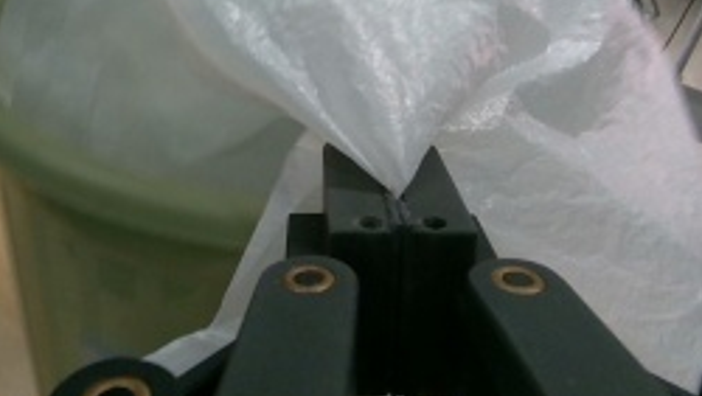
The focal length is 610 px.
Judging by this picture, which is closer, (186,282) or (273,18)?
(273,18)

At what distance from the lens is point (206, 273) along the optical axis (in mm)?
162

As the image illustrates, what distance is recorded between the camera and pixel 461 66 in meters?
0.11

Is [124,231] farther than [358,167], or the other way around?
[124,231]

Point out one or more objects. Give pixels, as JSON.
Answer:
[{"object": "thin film", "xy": [346, 21]}]

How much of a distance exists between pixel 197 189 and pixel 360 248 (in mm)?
73

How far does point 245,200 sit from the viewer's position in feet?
0.47

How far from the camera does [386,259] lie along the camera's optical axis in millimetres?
83

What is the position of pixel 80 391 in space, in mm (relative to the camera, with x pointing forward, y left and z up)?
(57, 25, -18)

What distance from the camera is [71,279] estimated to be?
0.18 meters

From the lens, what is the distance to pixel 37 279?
19.0 cm

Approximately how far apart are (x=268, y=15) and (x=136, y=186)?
0.05 meters

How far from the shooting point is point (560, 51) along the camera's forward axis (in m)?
0.13

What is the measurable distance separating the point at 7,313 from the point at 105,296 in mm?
211

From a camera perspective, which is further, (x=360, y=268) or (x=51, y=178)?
(x=51, y=178)

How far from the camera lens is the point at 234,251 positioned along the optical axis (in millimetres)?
148

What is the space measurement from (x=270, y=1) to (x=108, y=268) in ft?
0.31

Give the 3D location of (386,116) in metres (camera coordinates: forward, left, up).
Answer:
(0.098, -0.006, 0.013)
